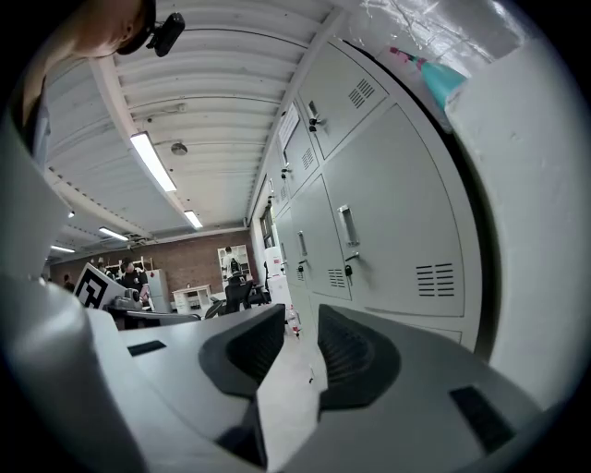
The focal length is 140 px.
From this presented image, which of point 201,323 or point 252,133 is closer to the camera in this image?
point 201,323

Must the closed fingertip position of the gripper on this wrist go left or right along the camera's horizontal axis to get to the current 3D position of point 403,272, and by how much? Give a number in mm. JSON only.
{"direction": "right", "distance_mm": 217}

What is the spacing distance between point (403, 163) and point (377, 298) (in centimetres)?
30.4

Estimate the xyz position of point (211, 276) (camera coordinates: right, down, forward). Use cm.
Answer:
(-299.9, 134.5, 426.4)

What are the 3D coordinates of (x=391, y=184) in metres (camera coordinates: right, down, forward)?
(0.185, -0.106, 0.238)

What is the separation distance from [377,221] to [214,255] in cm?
524.4

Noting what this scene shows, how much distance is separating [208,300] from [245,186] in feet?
12.646

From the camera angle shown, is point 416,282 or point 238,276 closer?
point 416,282

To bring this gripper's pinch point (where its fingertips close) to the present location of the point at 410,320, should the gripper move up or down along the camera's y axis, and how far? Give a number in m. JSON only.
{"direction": "down", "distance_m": 0.122}

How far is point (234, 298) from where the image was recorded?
6.497ft

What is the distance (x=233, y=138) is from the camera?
5.352 feet

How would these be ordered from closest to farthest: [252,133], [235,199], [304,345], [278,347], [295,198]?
[278,347] < [295,198] < [304,345] < [252,133] < [235,199]

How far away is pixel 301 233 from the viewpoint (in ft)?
2.018

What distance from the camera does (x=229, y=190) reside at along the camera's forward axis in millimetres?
2960

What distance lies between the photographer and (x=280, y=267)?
2.146m

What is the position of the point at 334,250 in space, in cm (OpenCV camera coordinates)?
(11.3, 4.2, 43.2)

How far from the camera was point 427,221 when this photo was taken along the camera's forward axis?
0.190 metres

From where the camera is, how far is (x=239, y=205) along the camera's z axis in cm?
384.9

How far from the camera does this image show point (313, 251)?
0.550m

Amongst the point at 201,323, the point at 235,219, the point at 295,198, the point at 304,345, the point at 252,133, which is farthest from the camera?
the point at 235,219

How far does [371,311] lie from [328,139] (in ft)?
1.679

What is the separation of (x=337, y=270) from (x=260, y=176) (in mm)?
2571

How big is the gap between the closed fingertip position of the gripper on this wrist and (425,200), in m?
0.266

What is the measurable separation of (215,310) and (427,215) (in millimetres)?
2352

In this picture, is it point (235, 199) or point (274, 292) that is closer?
point (274, 292)

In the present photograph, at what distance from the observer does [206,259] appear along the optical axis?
4.312 m

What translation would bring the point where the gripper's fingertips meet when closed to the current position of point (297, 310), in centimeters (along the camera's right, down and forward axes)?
(-0.1, 40.7, 71.1)
